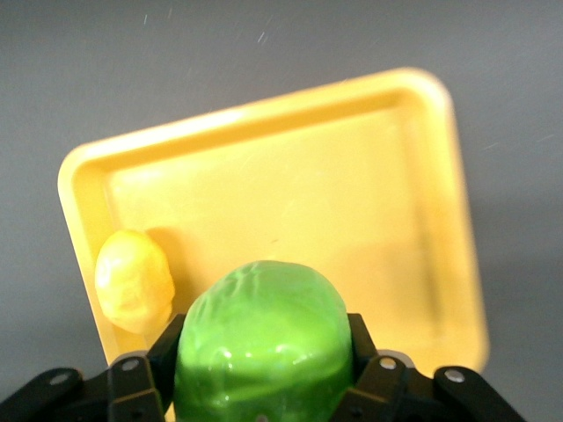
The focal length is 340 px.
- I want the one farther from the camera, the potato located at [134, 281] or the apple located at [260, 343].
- the potato
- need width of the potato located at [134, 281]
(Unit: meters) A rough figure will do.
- ~0.06 meters
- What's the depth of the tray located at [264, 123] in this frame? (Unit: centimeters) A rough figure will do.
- ~28 centimeters
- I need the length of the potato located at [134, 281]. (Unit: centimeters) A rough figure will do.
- ~8 centimeters
